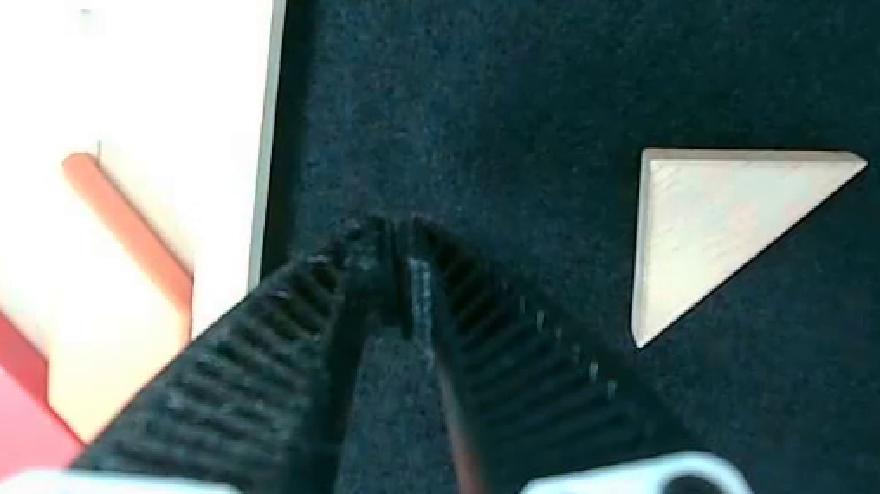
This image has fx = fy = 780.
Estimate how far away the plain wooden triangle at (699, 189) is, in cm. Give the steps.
Actual size ≈ 2.3 cm
Edge pixels: (667, 149), (754, 257)
Apparent size = √((754 − 667)² + (257 − 149)²) = 139 px
Depth = focal length × actual size ÷ apparent size = 780 × 2.3 ÷ 139 = 12.9 cm
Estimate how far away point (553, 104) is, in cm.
13.6
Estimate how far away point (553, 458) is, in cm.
8.3
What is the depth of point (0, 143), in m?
0.142
